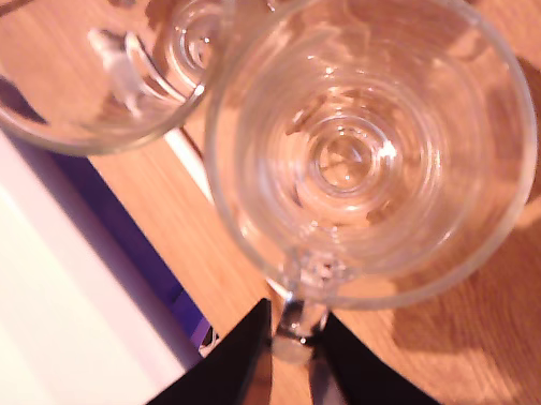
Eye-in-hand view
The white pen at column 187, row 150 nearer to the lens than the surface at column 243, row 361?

No.

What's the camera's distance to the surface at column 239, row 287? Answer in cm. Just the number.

24.0

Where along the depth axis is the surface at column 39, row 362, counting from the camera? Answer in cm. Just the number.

27.2

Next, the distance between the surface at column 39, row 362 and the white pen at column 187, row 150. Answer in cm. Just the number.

15.0

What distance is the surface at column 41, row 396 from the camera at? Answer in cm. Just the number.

27.7

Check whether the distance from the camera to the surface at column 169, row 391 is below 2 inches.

No.

